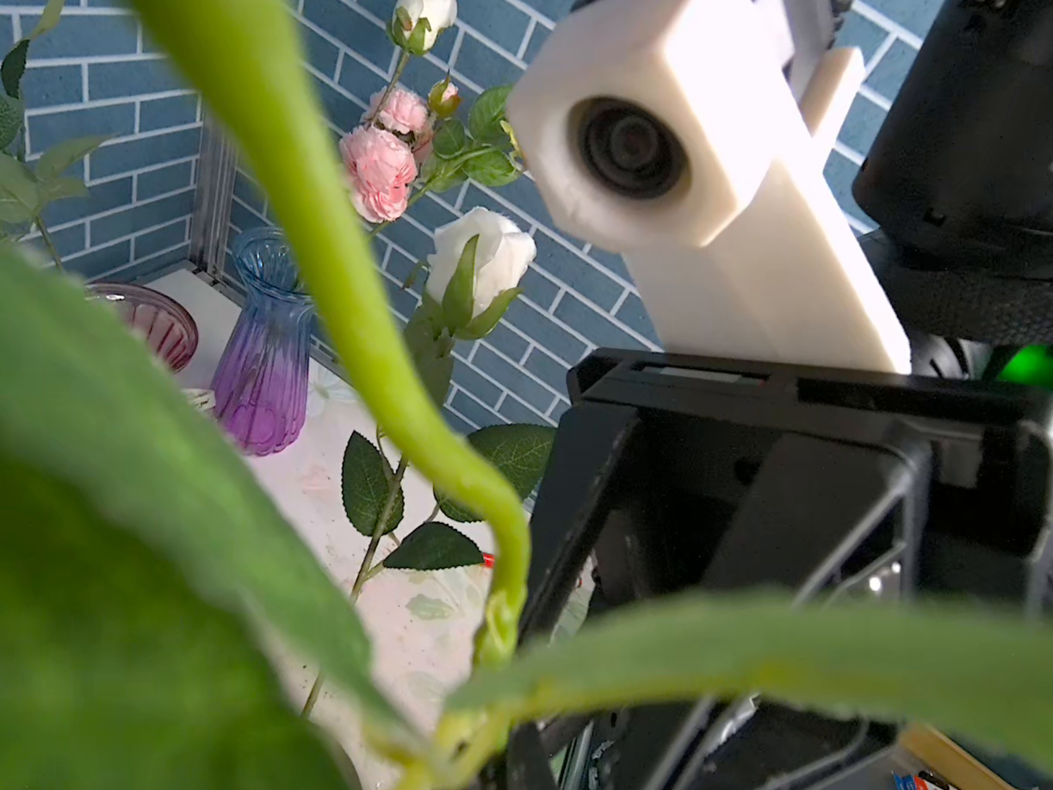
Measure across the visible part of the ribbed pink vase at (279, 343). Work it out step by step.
True span ~ 7.5 cm
Endpoints: (230, 338), (307, 346)
Apparent span = sqrt((307 - 230)**2 + (346 - 338)**2) = 77 px
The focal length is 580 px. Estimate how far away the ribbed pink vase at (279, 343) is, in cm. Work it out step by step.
Distance = focal length * true span / apparent span = 580 * 7.5 / 77 = 56.5 cm
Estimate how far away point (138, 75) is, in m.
0.620
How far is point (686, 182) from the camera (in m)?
0.072
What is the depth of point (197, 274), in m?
0.827
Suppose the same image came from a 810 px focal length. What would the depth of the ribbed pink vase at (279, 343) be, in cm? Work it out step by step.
Distance = focal length * true span / apparent span = 810 * 7.5 / 77 = 78.9 cm
